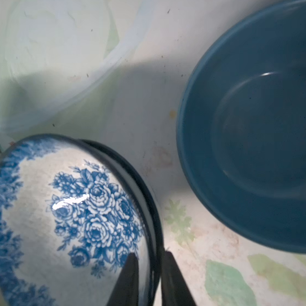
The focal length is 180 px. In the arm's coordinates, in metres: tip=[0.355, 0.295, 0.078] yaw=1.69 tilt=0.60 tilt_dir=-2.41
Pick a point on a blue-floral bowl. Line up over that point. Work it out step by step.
Blue-floral bowl: pixel (79, 211)
Going straight down, the gripper lands at: (173, 218)
Error right in the picture: about -0.062 m
Error up in the picture: about 0.009 m
Picture right, in the arm's axes = (cos(yaw), sin(yaw)) = (cos(1.69), sin(1.69)) = (-0.119, 0.993)
Picture up, in the arm's axes = (-sin(yaw), cos(yaw)) = (-0.993, -0.119)
Move = error right * picture right + error up * picture up = -0.062 * (-0.119, 0.993) + 0.009 * (-0.993, -0.119) = (-0.002, -0.063) m
Goal = tip + move = (0.355, 0.295) + (-0.002, -0.063) = (0.353, 0.232) m
Length of the move = sqrt((-0.002)^2 + (-0.063)^2) = 0.063 m
Lined up to begin with (within 0.02 m)? 0.063 >= 0.02, so no
